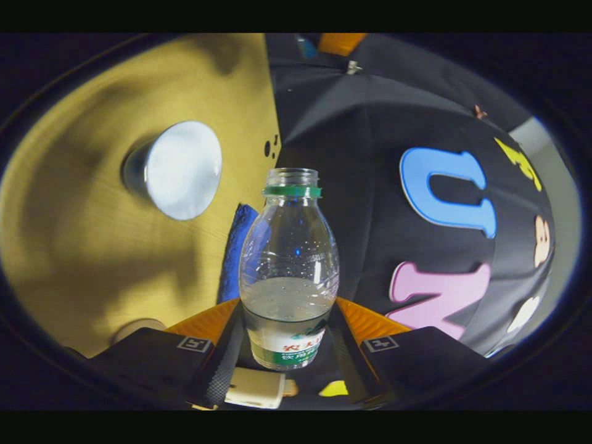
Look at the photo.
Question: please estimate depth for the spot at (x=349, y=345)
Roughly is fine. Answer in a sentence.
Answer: From the lens, the spot at (x=349, y=345) is about 81 millimeters away.

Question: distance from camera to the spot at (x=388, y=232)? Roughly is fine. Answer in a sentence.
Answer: By my estimate, the spot at (x=388, y=232) is 546 millimeters from the camera.

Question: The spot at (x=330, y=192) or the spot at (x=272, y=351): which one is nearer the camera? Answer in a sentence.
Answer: Measured from the camera, the closer of the spot at (x=330, y=192) and the spot at (x=272, y=351) is the spot at (x=272, y=351).

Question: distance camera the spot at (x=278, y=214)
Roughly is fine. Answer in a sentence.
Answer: From the lens, the spot at (x=278, y=214) is about 109 millimeters away.

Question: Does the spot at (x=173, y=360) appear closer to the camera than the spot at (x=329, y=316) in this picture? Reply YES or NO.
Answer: YES

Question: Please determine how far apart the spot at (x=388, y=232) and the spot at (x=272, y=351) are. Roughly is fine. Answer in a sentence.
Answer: Measured point to point, the spot at (x=388, y=232) and the spot at (x=272, y=351) are 523 millimeters apart.

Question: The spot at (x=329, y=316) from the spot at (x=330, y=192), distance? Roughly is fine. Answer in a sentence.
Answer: The vector from the spot at (x=329, y=316) to the spot at (x=330, y=192) has a length of 573 millimeters.

